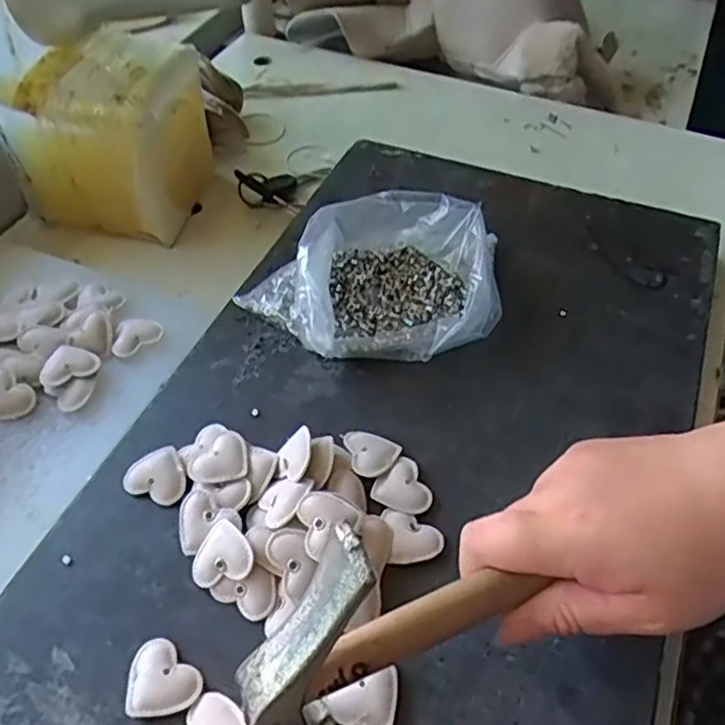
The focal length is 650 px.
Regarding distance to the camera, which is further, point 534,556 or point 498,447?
point 498,447

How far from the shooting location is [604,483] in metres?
0.255

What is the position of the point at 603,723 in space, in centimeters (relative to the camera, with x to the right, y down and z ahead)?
(10.4, 15.6, 28.1)

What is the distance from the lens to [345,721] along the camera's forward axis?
0.278 m

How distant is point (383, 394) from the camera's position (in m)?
0.388

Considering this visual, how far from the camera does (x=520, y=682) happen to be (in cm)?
29.1

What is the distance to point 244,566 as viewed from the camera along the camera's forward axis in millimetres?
310

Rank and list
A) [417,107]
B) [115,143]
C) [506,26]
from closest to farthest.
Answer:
[115,143] → [417,107] → [506,26]

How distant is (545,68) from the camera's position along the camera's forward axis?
0.655 meters

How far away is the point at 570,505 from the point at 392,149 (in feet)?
1.225

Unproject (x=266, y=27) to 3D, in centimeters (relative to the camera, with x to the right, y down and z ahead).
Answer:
(-11.1, -38.8, 75.3)

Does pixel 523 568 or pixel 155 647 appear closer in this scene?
pixel 523 568

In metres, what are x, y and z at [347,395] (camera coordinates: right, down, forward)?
(-0.009, 0.019, 0.388)

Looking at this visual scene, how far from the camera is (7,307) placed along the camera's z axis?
1.412 ft

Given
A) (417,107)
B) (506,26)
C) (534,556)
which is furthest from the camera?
(506,26)

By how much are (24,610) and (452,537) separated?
21.1cm

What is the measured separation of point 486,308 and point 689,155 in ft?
1.007

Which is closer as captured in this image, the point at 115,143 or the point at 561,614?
the point at 561,614

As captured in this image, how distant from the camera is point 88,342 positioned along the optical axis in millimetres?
408

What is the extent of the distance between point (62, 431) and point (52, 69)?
25.0cm

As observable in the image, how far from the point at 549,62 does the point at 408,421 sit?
45.0 centimetres

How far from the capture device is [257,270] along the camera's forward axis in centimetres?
47.2

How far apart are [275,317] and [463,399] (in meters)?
0.131
